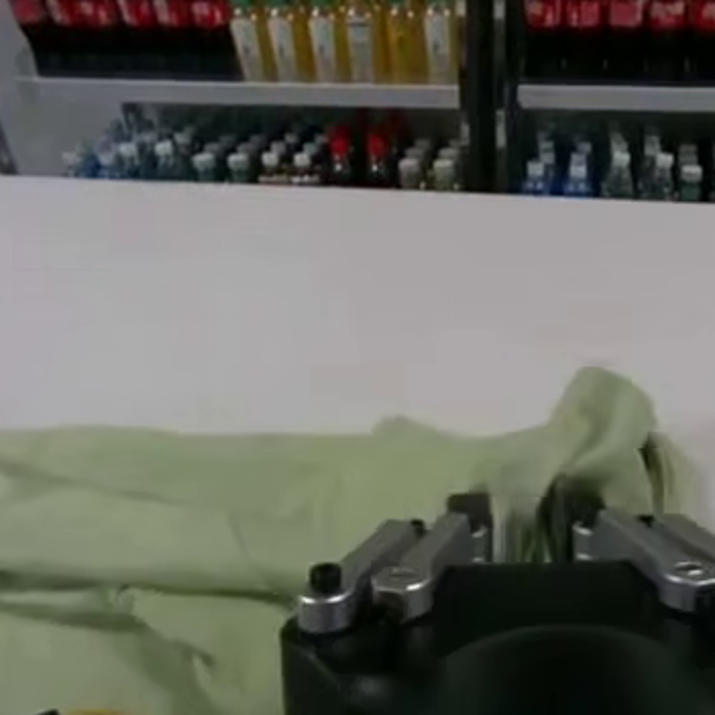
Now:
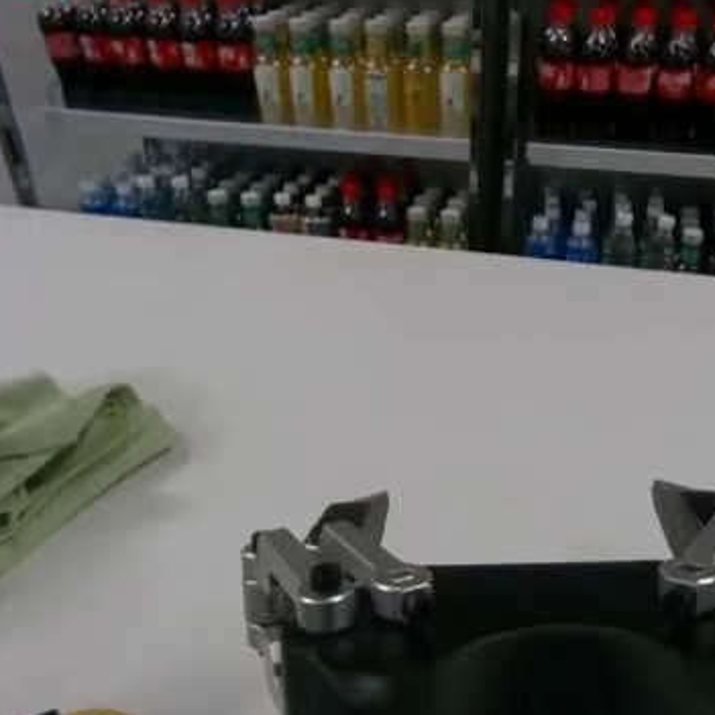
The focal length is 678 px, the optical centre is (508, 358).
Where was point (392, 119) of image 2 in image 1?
[377, 69]
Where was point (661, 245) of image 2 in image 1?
[659, 184]
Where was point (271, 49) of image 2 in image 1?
[247, 2]
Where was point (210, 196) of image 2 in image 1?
[197, 161]
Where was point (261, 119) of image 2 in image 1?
[242, 76]
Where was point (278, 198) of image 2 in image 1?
[265, 159]
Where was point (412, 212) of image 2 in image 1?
[404, 166]
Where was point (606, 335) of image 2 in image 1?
[615, 269]
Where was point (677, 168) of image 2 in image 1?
[673, 103]
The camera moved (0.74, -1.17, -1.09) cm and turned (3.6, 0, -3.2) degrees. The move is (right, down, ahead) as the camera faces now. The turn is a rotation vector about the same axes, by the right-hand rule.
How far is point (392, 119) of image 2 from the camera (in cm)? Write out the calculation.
Match in image 1: (377, 69)
Lens distortion: small
Without the rotation = (377, 69) rotated by (-3.6, 0, 3.2) degrees = (395, 111)
Shift in y = 111 − 119 = -8 px, too small to triangulate
Estimated depth ≈ 130.4 cm
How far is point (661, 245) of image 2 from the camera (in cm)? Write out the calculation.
Match in image 1: (659, 184)
Lens distortion: small
Without the rotation = (659, 184) rotated by (-3.6, 0, 3.2) degrees = (665, 237)
Shift in y = 237 − 245 = -8 px, too small to triangulate
Estimated depth ≈ 132.1 cm
